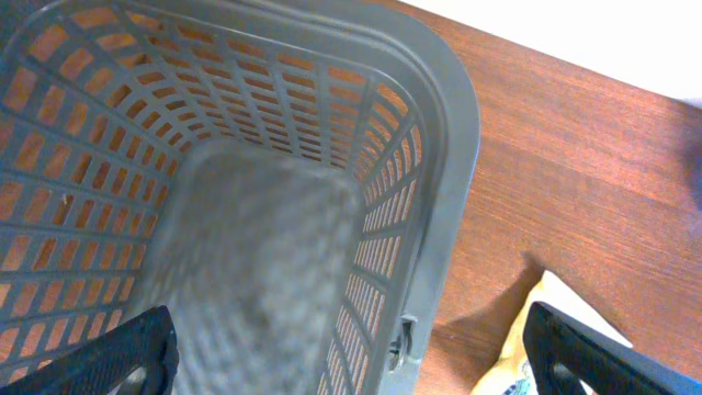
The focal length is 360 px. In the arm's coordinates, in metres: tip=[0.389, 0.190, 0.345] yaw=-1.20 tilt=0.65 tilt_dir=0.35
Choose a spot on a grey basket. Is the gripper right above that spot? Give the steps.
Grey basket: pixel (257, 125)
Where the gripper would land: (346, 281)
Gap right in the picture ≈ -0.095 m
Gap up in the picture ≈ 0.158 m
Picture right, in the arm's axes = (cos(yaw), sin(yaw)) = (cos(-1.20), sin(-1.20)) = (0.362, -0.932)
Picture up, in the arm's axes = (-sin(yaw), cos(yaw)) = (0.932, 0.362)
Move = gap right × picture right + gap up × picture up = -0.095 × (0.362, -0.932) + 0.158 × (0.932, 0.362) = (0.113, 0.146) m
Target = tip + move = (0.389, 0.190) + (0.113, 0.146) = (0.502, 0.336) m
Distance to move = √(0.113² + 0.146²) = 0.185 m
Lined up (within 0.02 m)? 0.185 ≥ 0.02, so no
